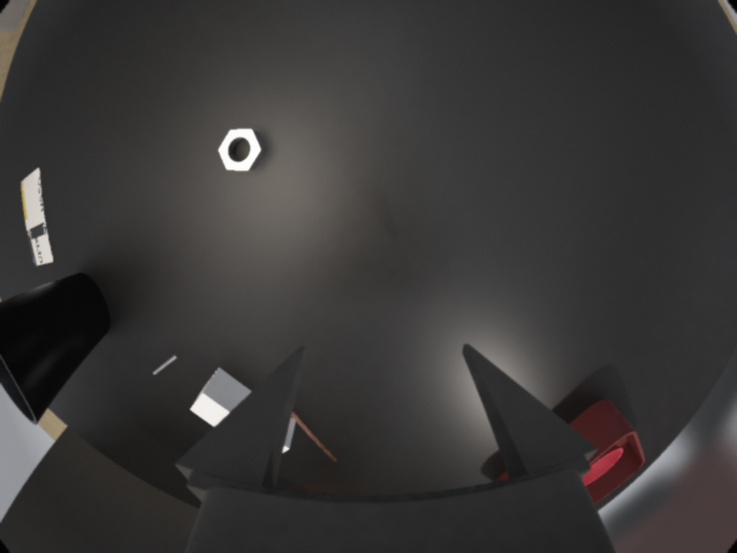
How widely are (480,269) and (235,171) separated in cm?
14.0

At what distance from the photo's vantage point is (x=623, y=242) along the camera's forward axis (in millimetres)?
141

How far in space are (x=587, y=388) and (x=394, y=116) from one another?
0.887 ft

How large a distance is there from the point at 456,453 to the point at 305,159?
25.1cm

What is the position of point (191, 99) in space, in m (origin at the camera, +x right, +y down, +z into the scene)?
(-0.095, -0.095, 0.109)

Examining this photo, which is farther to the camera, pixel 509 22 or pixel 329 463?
pixel 329 463

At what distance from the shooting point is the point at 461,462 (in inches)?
8.37

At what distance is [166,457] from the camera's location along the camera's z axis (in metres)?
0.220

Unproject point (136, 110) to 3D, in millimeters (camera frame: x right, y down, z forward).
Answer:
(-139, -100, 106)

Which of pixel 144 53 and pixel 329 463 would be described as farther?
pixel 329 463

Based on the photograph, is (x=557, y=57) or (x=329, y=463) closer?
(x=557, y=57)

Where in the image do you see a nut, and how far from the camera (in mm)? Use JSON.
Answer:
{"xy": [232, 148], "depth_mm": 116}

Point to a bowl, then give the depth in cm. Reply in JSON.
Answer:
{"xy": [602, 463], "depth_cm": 23.0}

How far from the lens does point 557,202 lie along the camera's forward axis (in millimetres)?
133

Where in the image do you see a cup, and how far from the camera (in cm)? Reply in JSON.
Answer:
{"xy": [71, 333], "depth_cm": 10.8}

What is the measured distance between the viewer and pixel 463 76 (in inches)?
4.34

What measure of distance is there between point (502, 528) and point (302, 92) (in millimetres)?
168

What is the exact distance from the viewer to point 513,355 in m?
0.168

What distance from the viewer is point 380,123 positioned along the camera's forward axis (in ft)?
0.393

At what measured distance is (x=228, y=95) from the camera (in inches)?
4.35
